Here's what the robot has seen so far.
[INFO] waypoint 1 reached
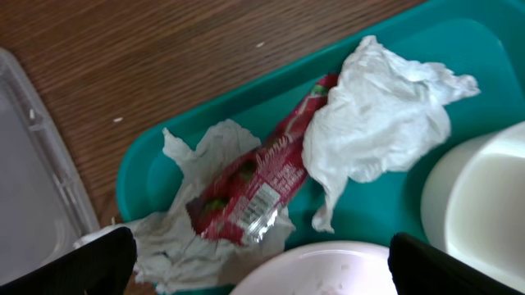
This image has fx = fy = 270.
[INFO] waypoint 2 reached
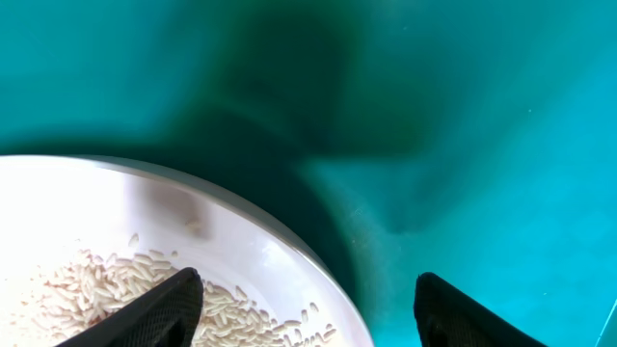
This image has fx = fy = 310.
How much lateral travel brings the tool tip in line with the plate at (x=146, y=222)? Left: 0.053m.
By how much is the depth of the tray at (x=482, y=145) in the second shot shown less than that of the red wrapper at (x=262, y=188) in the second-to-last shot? 0.050m.
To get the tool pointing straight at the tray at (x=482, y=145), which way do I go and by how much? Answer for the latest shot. Right: 0.055m, then up: 0.038m.
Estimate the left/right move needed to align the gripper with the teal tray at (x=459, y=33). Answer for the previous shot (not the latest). Right: 0.136m.
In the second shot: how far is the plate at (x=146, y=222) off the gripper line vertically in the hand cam Up: 0.013m.
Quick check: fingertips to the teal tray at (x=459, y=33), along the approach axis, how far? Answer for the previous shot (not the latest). 0.127m.
